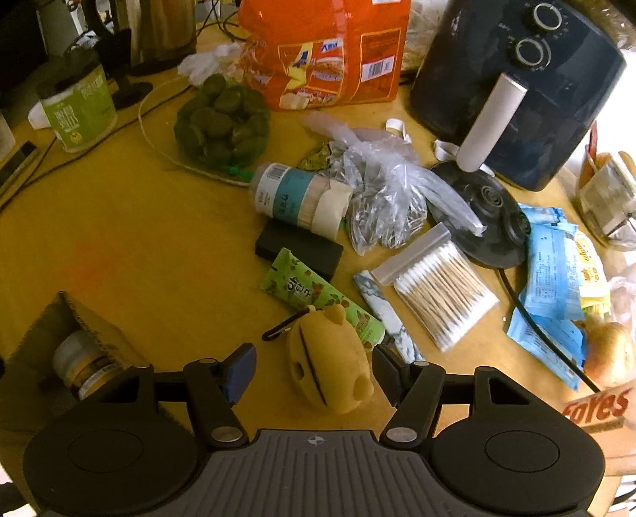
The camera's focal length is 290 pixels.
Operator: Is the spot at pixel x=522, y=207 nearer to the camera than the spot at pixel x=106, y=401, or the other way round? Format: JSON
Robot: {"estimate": "spot at pixel x=106, y=401"}
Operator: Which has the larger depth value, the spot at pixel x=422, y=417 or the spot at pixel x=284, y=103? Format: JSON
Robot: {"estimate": "spot at pixel x=284, y=103"}
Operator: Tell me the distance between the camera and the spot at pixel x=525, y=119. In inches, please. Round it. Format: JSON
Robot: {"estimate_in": 10}
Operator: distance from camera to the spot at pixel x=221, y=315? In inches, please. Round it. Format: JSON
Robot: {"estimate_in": 9}
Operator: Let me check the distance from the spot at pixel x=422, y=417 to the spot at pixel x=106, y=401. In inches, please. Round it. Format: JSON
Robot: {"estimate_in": 3}
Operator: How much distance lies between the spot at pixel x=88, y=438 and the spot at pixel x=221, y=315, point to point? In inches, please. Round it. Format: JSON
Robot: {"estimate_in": 7}
